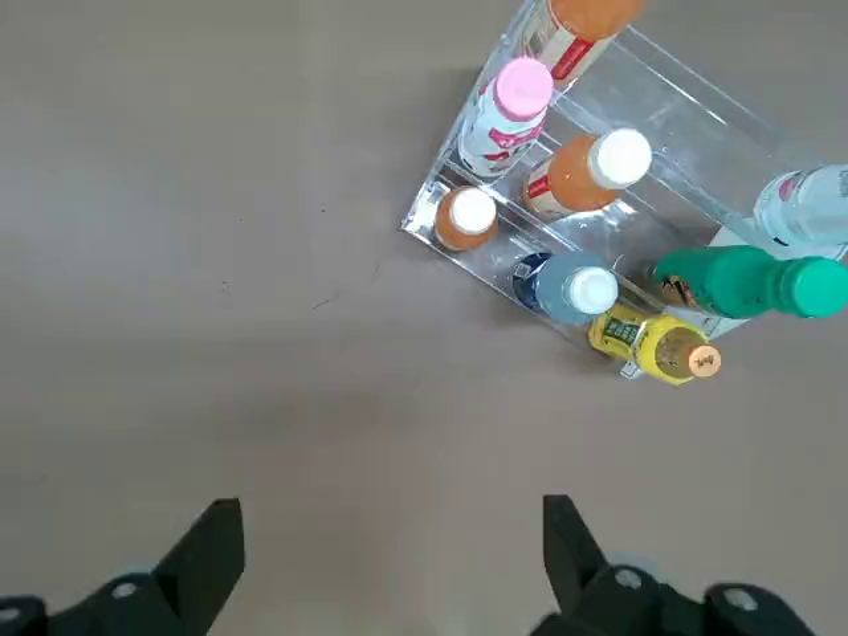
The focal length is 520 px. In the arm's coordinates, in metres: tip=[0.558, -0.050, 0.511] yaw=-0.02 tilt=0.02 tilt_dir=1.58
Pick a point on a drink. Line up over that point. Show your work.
Drink: pixel (584, 178)
Spot straight below the gripper: (420, 323)
Gap right in the image: about 0.126 m
Gap up in the image: about 0.136 m
Image right, in the arm's axes = (cos(yaw), sin(yaw)) = (cos(-0.02), sin(-0.02)) = (1.000, -0.020)
Image up, in the arm's axes = (-sin(yaw), cos(yaw)) = (0.020, 1.000)
Move = gap right * image right + gap up * image up = 0.126 * (1.000, -0.020) + 0.136 * (0.020, 1.000) = (0.129, 0.133) m
New position = tip + move = (0.558, -0.050) + (0.129, 0.133) = (0.687, 0.083) m
Length of the move = sqrt(0.129^2 + 0.133^2) = 0.185 m
Already lined up (within 0.02 m)? 0.185 >= 0.02, so no
